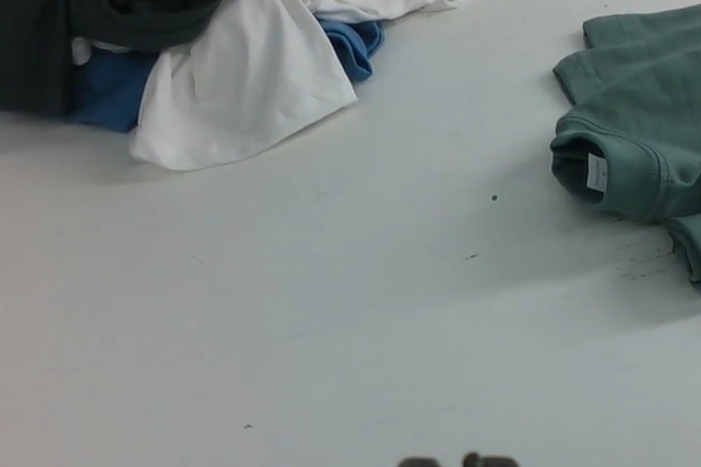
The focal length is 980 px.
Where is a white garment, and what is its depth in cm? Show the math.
Location: (249, 84)
Endpoints: (138, 121), (318, 24)
Span in pixels = √((318 − 138)² + (121 − 24)²) = 204 px
Actual span ≈ 12.6 cm
Depth = focal length × actual span / span in pixels = 980 × 12.6 / 204 = 60.5 cm
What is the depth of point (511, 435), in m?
0.427
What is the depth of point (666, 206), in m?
0.473
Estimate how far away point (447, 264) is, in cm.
51.1
